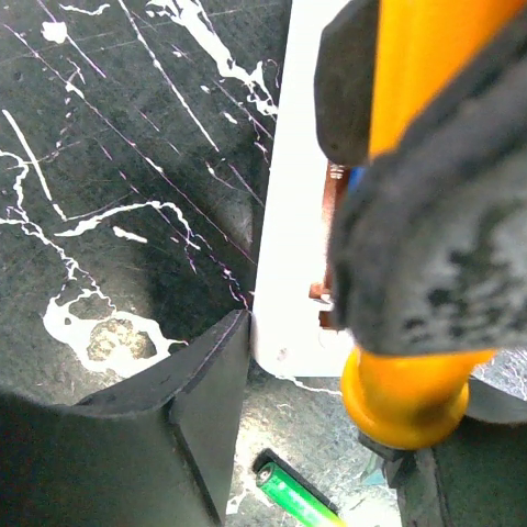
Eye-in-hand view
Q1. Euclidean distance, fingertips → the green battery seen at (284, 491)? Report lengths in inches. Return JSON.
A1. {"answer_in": 2.6}

